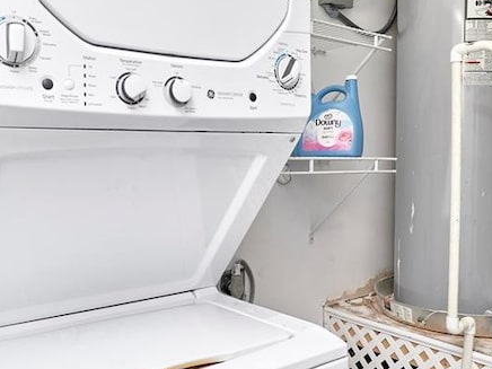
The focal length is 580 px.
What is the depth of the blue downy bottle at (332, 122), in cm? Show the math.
Opposite edges: (352, 76), (352, 158)
True size ≈ 30.0 cm
Size in the image = 158 − 76 = 82 px
Distance from the camera = focal length × true size ÷ size in the image = 580 × 30.0 ÷ 82 = 212.2 cm
